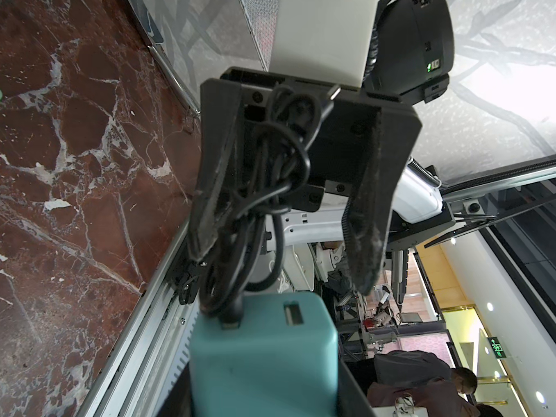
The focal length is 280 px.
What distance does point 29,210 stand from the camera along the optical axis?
0.902ft

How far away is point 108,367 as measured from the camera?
12.23 inches

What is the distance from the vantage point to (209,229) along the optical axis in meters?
0.103

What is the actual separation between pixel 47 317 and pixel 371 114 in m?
0.336

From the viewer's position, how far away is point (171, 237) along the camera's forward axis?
1.517ft

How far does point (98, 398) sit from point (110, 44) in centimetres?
46.4

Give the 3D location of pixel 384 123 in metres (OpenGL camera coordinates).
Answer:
(0.049, 0.036, -0.128)

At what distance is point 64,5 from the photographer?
0.376 metres

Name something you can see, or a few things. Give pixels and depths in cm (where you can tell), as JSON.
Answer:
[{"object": "coiled black cable", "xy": [265, 179]}, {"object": "teal charger", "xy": [265, 380], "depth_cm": 6.9}]

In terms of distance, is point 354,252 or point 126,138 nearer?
point 354,252

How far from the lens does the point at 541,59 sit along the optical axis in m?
0.571

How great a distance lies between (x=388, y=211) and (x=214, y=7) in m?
0.637

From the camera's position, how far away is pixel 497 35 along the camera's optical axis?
556 millimetres

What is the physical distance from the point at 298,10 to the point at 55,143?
32.4 centimetres

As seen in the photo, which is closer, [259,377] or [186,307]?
[259,377]

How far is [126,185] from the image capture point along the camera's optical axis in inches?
15.76

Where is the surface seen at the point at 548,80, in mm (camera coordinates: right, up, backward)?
(561, 246, -590)

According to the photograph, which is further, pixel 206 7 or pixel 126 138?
pixel 206 7
